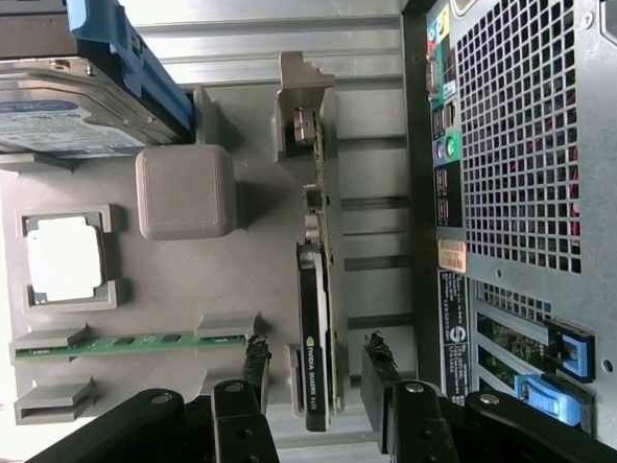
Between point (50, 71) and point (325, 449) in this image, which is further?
point (325, 449)

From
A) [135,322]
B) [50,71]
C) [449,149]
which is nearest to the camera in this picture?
[50,71]

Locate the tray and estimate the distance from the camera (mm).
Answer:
(268, 278), 268 mm

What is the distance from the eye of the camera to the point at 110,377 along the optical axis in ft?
0.862

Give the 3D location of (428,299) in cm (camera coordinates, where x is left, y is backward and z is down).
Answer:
(-7.7, -26.6, 4.4)

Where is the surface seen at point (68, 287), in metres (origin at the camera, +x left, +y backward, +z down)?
(0.146, -0.244, 0.034)

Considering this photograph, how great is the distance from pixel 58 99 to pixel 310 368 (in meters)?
0.153

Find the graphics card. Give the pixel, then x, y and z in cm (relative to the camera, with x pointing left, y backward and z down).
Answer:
(318,356), at (-0.5, -19.6, 6.0)

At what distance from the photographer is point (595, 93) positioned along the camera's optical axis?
12.5cm

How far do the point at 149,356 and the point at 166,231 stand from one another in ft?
0.563

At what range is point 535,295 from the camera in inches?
6.39

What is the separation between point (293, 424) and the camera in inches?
10.87

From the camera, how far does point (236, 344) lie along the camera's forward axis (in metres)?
0.241

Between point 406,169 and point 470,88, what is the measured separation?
0.255 ft

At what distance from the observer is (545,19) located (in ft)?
0.490

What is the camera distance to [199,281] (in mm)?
265

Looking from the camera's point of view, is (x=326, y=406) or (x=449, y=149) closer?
(x=326, y=406)

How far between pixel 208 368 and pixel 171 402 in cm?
17.9

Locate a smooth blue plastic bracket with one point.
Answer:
(133, 48)

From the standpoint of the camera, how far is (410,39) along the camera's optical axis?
0.255 metres
